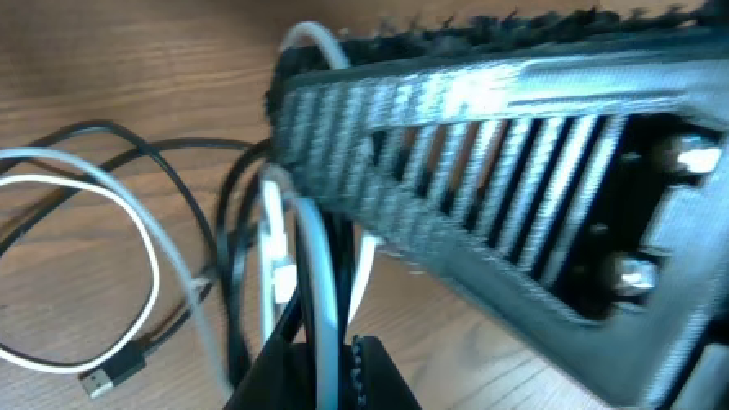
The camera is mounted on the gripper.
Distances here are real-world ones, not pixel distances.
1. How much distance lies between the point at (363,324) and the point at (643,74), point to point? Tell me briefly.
Looks like 36.1 cm.
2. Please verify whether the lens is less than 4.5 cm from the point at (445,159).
no
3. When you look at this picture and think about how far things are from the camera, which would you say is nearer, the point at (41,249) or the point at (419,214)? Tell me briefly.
The point at (419,214) is closest.
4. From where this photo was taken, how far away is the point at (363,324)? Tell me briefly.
It's 42.0 cm away.
